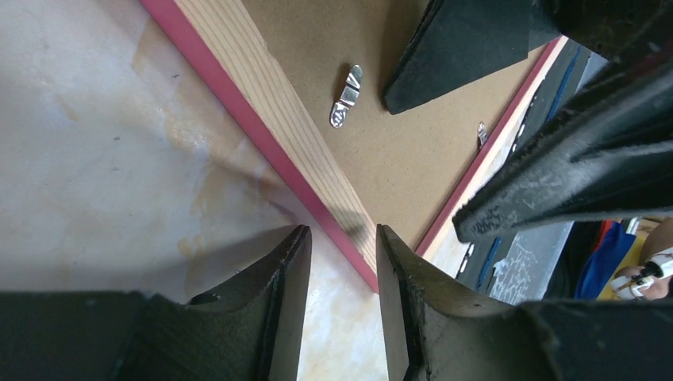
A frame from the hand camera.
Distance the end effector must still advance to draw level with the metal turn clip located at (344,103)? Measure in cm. 2.9
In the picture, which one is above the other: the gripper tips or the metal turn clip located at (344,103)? the metal turn clip located at (344,103)
